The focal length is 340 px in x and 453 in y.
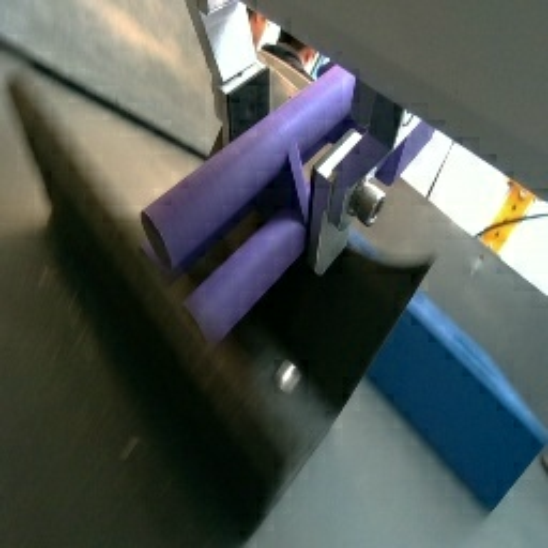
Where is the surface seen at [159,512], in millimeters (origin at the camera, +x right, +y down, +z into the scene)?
(-26, 43, 80)

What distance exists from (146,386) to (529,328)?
21.77 inches

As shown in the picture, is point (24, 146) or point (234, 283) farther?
point (24, 146)

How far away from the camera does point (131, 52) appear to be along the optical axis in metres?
0.335

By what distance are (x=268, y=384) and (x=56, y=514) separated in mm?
82

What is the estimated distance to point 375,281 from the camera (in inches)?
5.75

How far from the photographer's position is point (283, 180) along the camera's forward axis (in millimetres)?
120

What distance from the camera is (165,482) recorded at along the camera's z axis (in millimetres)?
86

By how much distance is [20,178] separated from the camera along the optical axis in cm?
14.1

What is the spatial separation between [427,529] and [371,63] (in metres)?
0.153

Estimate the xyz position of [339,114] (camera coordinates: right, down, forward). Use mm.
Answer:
(28, -47, 130)

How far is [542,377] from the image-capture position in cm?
45.8

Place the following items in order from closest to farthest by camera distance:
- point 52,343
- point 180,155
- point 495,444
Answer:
1. point 52,343
2. point 495,444
3. point 180,155

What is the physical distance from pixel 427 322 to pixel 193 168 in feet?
0.860

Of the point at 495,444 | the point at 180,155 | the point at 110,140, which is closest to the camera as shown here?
the point at 495,444

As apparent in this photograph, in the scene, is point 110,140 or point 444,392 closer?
point 444,392

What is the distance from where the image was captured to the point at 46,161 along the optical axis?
0.354 ft

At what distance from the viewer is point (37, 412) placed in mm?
78

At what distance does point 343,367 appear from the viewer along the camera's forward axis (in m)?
0.152

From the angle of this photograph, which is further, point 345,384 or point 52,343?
point 345,384

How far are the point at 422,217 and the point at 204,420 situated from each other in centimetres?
53.5

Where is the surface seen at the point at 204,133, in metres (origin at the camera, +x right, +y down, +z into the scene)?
(-0.082, -0.136, 0.431)
